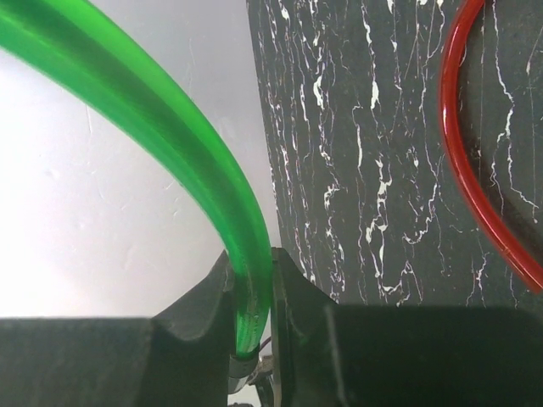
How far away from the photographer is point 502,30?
0.757ft

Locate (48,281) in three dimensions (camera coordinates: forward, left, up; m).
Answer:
(0.725, 0.451, -0.159)

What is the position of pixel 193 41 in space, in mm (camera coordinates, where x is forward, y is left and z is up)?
(709, 153, 314)

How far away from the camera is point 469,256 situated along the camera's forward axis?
0.297m

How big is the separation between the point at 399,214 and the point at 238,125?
478 mm

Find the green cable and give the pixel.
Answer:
(156, 110)

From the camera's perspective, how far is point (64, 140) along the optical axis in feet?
2.224

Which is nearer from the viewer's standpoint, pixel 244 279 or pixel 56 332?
pixel 56 332

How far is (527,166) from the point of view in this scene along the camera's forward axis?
235 millimetres

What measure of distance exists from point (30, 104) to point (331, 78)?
547mm

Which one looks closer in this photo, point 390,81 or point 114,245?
point 390,81

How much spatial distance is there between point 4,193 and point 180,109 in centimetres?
76.4

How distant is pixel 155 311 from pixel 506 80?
77.4cm

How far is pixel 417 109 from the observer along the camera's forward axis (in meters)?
0.316

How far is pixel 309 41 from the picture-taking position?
0.475m

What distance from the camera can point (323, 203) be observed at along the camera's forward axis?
0.542 meters

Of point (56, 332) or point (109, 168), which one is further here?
point (109, 168)

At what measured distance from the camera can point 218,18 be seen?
2.341 feet
